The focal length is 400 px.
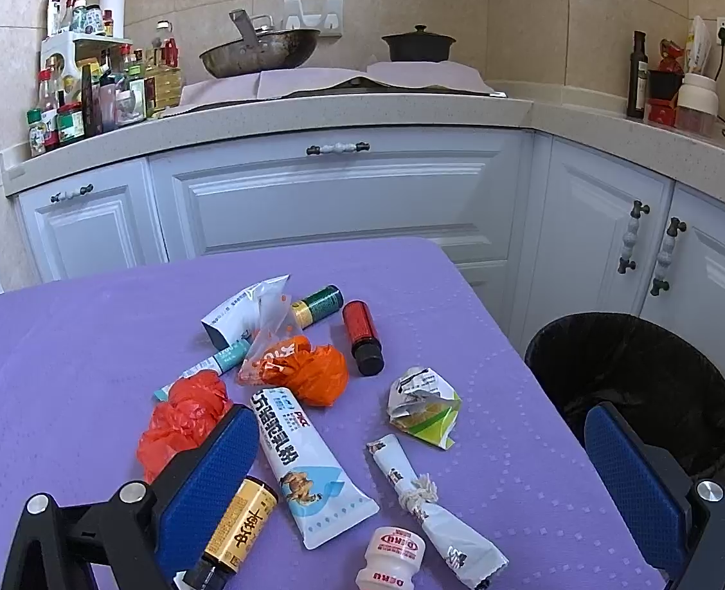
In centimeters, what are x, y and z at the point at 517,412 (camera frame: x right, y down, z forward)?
(10.0, 7.8, 23.7)

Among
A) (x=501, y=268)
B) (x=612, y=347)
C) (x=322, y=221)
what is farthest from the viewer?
(x=501, y=268)

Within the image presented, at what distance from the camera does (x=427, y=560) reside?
159 millimetres

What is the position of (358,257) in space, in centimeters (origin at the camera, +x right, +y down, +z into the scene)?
(-0.4, -4.3, 45.9)

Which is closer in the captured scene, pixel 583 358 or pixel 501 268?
pixel 583 358

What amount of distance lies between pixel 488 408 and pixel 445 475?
0.061 meters

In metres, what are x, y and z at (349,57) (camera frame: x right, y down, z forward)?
(-0.067, -0.744, 1.094)

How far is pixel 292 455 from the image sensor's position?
202mm

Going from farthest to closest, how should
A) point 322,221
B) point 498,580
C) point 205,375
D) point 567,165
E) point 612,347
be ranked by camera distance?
point 322,221 > point 567,165 > point 612,347 > point 205,375 > point 498,580

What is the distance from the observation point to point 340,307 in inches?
14.05

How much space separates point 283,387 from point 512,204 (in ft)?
2.404

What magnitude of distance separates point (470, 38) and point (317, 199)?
2.801 ft

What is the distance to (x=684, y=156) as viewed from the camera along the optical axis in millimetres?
342

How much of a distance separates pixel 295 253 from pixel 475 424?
316 millimetres

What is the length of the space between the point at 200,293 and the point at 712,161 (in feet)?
1.948

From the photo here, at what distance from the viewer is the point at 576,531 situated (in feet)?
0.514

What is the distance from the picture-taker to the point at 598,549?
143mm

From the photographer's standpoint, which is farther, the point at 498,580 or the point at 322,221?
the point at 322,221

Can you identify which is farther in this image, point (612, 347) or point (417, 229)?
point (417, 229)

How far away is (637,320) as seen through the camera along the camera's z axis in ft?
1.404

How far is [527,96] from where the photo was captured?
901 mm

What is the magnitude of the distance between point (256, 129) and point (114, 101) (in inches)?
15.66

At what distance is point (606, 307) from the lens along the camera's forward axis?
57.9 centimetres
